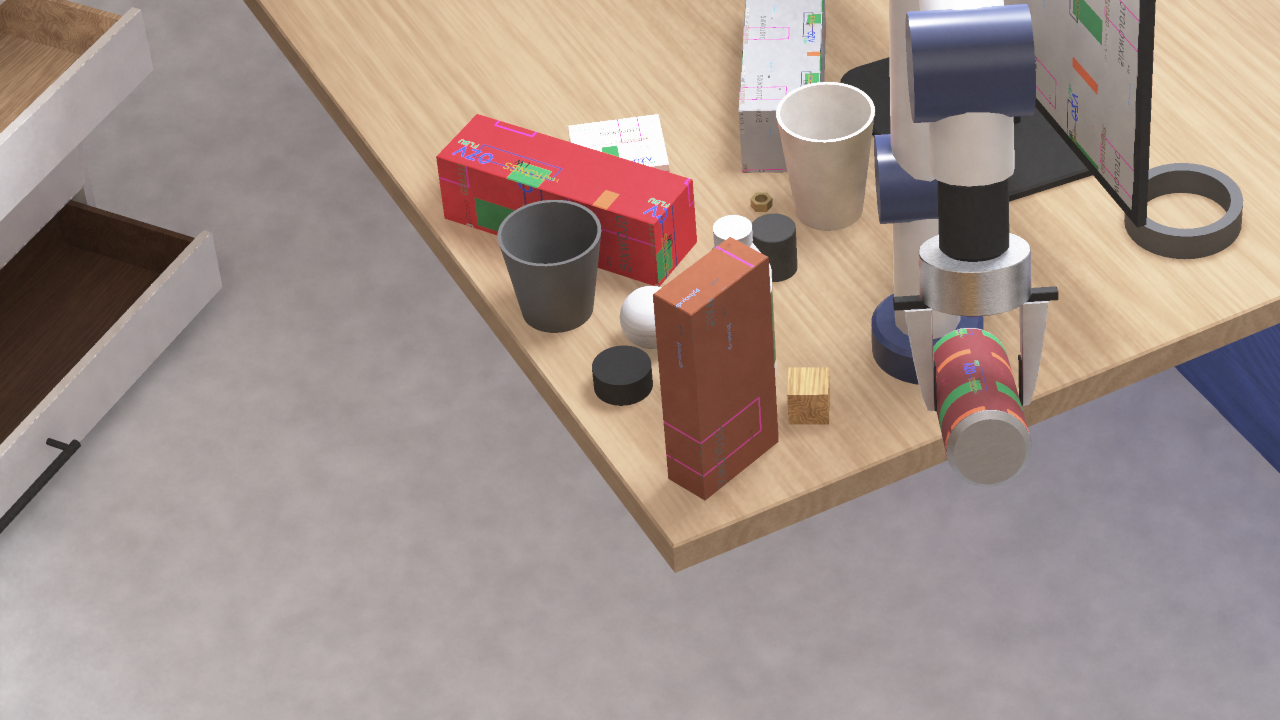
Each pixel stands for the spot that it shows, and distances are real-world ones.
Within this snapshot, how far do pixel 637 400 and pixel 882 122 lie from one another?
392 millimetres

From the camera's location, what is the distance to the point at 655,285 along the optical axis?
108.76 inches

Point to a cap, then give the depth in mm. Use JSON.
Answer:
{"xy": [622, 375], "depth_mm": 2652}

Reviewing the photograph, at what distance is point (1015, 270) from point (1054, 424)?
5.026 feet

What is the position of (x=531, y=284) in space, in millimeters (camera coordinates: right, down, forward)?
(-86, -60, 2688)

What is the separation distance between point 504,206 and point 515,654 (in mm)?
732

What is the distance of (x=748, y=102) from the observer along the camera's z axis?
2830 millimetres

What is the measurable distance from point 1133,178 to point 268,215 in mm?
1580

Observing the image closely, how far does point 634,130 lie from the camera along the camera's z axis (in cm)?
287.6

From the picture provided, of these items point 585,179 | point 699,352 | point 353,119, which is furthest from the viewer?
point 353,119

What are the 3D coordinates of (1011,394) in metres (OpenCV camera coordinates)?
(0.233, 0.022, 2.117)

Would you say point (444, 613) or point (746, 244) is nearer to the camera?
point (746, 244)

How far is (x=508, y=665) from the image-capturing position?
338.4cm

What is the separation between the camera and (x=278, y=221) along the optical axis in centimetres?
394.1

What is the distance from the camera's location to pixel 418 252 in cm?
388.1

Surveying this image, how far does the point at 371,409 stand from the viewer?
3685mm

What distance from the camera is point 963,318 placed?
8.714ft

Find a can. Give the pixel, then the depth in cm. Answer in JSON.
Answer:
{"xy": [979, 409], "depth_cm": 208.4}

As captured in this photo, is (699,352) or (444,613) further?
(444,613)
